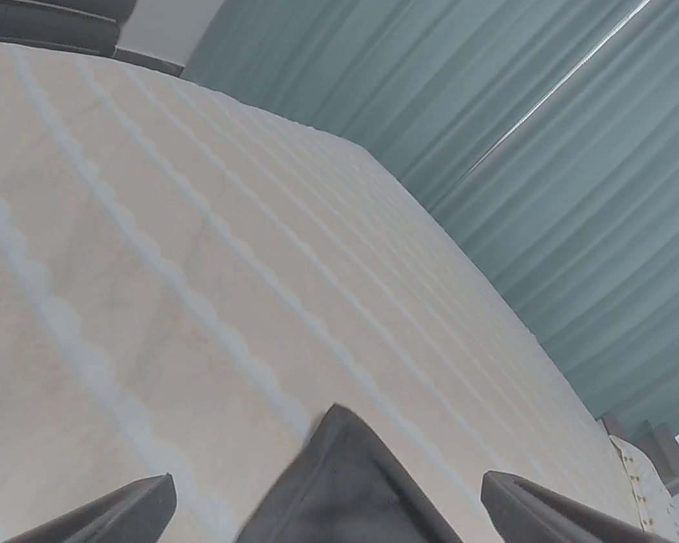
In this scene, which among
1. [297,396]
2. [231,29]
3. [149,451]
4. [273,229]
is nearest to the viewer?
[149,451]

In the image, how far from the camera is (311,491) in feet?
0.460

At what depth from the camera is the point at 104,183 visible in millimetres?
205

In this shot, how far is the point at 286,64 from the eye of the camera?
5.126 ft

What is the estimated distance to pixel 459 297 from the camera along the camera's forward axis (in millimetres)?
630

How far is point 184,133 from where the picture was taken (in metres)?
0.339

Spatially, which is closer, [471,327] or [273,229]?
[273,229]

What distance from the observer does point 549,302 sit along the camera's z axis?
1311 millimetres

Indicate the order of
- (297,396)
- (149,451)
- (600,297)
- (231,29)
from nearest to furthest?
(149,451)
(297,396)
(600,297)
(231,29)

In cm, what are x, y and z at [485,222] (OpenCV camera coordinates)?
(60.6, -21.6, 135.0)

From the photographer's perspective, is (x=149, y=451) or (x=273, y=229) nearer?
(x=149, y=451)

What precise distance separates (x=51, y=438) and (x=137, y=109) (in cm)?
33.8

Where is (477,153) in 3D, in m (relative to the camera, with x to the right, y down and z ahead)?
(0.562, -0.493, 1.310)

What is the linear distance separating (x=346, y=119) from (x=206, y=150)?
1296 mm

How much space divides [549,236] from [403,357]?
1.271 meters

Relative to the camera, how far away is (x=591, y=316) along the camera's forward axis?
1.251 m

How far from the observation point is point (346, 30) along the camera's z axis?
1404mm

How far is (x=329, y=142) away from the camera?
2.822 ft

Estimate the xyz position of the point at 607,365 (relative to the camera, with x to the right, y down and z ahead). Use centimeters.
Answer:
(123.8, 39.4, 125.6)

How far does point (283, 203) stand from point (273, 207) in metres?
0.028

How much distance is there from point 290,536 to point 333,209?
1.345 feet

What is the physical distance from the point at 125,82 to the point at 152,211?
24.9cm

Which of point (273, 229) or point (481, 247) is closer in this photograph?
point (273, 229)
